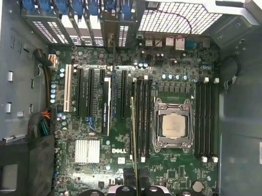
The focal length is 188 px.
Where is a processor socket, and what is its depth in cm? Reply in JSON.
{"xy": [172, 126], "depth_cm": 35.1}
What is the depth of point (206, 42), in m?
0.344
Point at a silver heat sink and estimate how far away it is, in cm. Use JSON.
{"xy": [87, 151], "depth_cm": 34.0}
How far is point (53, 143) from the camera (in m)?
0.316
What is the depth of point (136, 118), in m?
0.351
